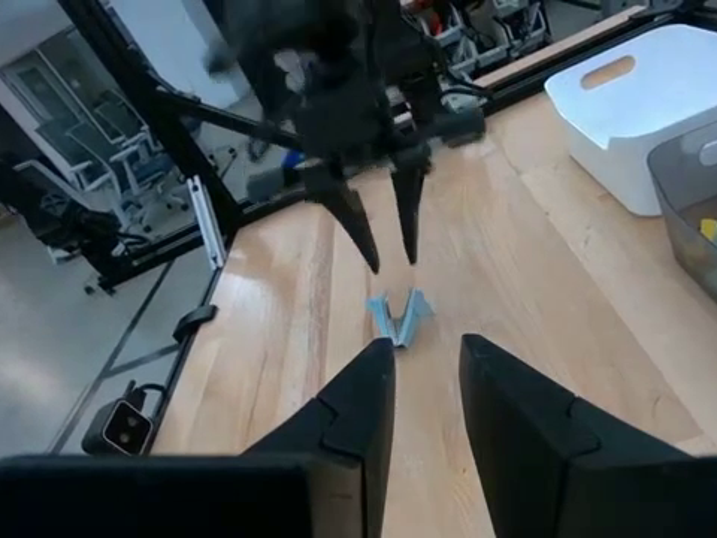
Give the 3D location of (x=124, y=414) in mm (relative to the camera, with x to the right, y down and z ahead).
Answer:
(-212, 133, 444)

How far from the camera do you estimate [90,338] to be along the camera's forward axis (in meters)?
2.97

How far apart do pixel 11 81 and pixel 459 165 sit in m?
4.84

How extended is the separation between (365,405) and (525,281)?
1.170 ft

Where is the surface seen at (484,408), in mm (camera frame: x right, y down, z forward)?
(23, 25, 85)

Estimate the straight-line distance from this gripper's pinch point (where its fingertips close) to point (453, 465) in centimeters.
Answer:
22.3

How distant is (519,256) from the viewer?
427 mm

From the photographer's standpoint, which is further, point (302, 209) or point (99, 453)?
point (302, 209)

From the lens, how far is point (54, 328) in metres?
3.37

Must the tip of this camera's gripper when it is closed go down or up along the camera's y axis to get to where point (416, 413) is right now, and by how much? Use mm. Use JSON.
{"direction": "down", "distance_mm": 85}

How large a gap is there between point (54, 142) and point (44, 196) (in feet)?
12.36

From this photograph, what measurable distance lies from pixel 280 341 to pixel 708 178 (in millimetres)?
397

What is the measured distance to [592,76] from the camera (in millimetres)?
501

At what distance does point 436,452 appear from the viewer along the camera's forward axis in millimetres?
313

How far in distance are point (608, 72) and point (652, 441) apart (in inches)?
21.54

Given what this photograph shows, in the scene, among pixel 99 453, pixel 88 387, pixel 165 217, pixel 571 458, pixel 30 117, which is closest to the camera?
pixel 571 458

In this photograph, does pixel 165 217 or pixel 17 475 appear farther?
pixel 165 217

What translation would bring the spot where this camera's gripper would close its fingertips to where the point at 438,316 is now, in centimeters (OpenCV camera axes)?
(5.5, 2.2, 30.7)

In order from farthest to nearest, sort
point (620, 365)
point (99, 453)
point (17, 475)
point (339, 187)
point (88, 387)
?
point (88, 387), point (99, 453), point (339, 187), point (620, 365), point (17, 475)

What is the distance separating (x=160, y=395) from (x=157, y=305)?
259.1cm

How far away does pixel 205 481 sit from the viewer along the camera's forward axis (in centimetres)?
3.5

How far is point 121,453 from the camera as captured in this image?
425mm

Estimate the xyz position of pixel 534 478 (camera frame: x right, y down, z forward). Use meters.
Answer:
(0.024, 0.029, 0.065)

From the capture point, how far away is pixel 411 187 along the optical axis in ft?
1.14

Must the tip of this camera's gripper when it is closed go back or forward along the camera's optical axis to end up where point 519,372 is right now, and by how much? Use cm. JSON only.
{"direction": "back", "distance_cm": 2.6}

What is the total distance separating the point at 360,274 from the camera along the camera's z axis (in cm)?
52.6
